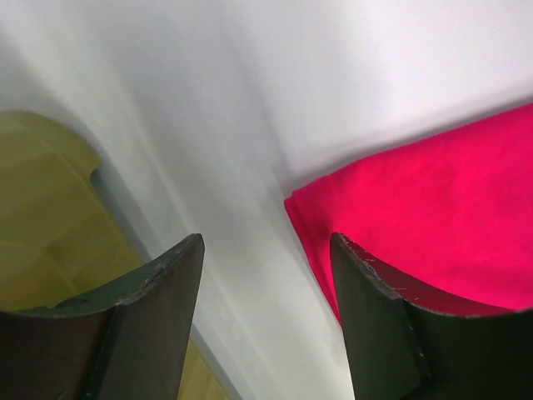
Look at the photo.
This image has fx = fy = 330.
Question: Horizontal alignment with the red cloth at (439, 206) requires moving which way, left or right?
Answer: Right.

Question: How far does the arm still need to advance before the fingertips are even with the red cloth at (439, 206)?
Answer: ~14 millimeters.

